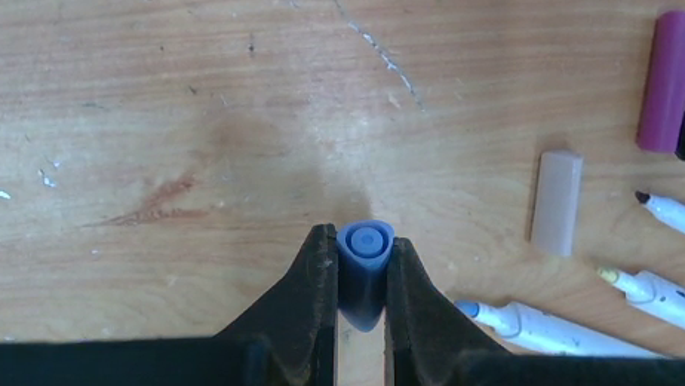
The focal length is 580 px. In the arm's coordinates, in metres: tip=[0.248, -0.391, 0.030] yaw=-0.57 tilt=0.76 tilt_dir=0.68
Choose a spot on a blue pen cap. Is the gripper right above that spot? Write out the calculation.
Blue pen cap: pixel (363, 242)
Going straight down, the gripper lands at: (349, 233)
Gap right in the picture ≈ -0.007 m, after correcting for the viewing angle (in raw pixels, the point is right of the landing spot)
Gap up in the picture ≈ 0.009 m
Picture right, in the arm's axes = (cos(yaw), sin(yaw)) = (cos(-0.57), sin(-0.57)) = (0.842, -0.540)
Picture up, in the arm's axes = (-sin(yaw), cos(yaw)) = (0.540, 0.842)
Move = gap right × picture right + gap up × picture up = -0.007 × (0.842, -0.540) + 0.009 × (0.540, 0.842) = (-0.001, 0.011) m
New position = tip + move = (0.248, -0.391) + (-0.001, 0.011) = (0.247, -0.380) m
Length of the move = √((-0.001)² + 0.011²) = 0.011 m
Lined up (within 0.02 m)? 0.011 < 0.02, so yes
